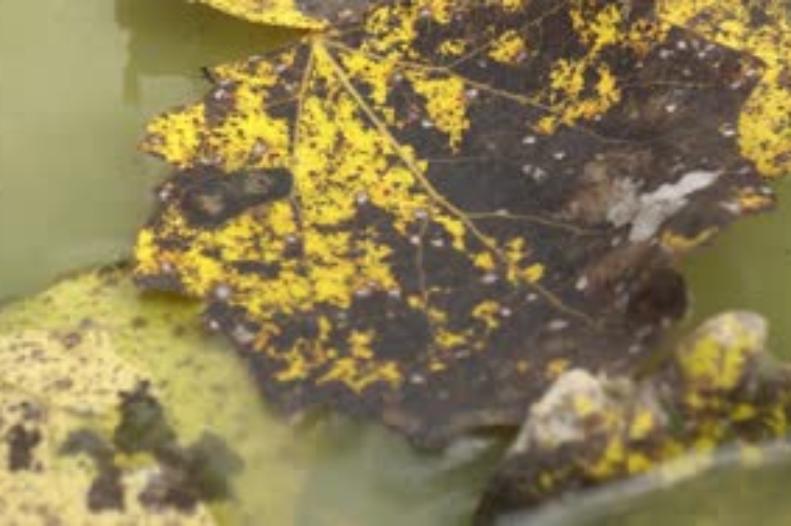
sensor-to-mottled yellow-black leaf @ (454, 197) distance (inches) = 11.1
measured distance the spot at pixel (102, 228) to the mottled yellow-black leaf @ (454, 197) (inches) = 1.8
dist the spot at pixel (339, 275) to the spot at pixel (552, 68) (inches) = 1.6
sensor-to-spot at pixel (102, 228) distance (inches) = 11.5
